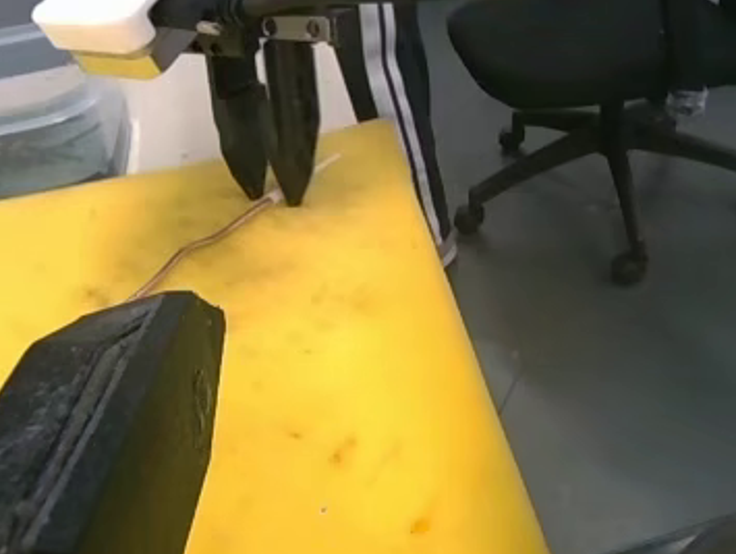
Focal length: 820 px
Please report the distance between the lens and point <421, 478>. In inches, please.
9.1 in
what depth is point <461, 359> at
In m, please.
0.266 m
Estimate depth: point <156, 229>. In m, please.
0.350 m
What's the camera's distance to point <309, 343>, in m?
0.284 m
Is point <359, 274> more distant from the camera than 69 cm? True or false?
false
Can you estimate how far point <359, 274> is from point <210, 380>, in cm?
21.2 cm
